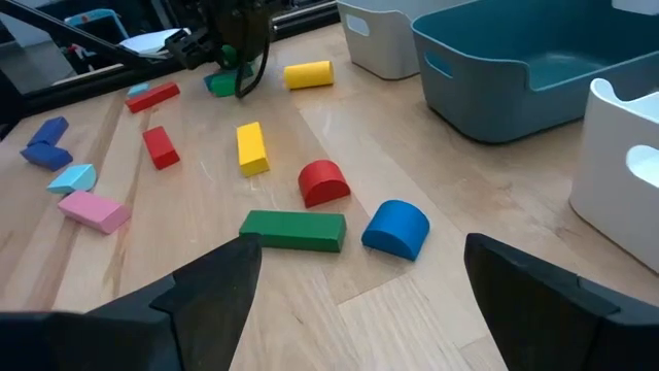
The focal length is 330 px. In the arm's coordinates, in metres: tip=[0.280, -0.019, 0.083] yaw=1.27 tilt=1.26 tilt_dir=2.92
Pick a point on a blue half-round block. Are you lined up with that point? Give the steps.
Blue half-round block: pixel (396, 229)
Going straight down, the gripper lands at: (396, 362)
Offset right in the image: about 0.013 m
Offset up in the image: about 0.070 m
Image right, in the arm's axes = (cos(yaw), sin(yaw)) = (cos(1.27), sin(1.27)) = (0.296, 0.955)
Image up, in the arm's axes = (-sin(yaw), cos(yaw)) = (-0.955, 0.296)
Move = offset right * image right + offset up * image up = 0.013 * (0.296, 0.955) + 0.070 * (-0.955, 0.296) = (-0.063, 0.033) m
Target = tip + move = (0.280, -0.019) + (-0.063, 0.033) = (0.217, 0.014) m
Length of the move = sqrt((-0.063)^2 + 0.033^2) = 0.071 m
Lined up (within 0.02 m)? 0.071 >= 0.02, so no
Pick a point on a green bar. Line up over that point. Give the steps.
Green bar: pixel (293, 229)
Going straight down, the gripper lands at: (396, 362)
Offset right in the image: about -0.056 m
Offset up in the image: about 0.087 m
Image right, in the arm's axes = (cos(yaw), sin(yaw)) = (cos(1.27), sin(1.27)) = (0.296, 0.955)
Image up, in the arm's axes = (-sin(yaw), cos(yaw)) = (-0.955, 0.296)
Move = offset right * image right + offset up * image up = -0.056 * (0.296, 0.955) + 0.087 * (-0.955, 0.296) = (-0.100, -0.028) m
Target = tip + move = (0.280, -0.019) + (-0.100, -0.028) = (0.180, -0.047) m
Length of the move = sqrt((-0.100)^2 + (-0.028)^2) = 0.104 m
Already lined up (within 0.02 m)? 0.104 >= 0.02, so no
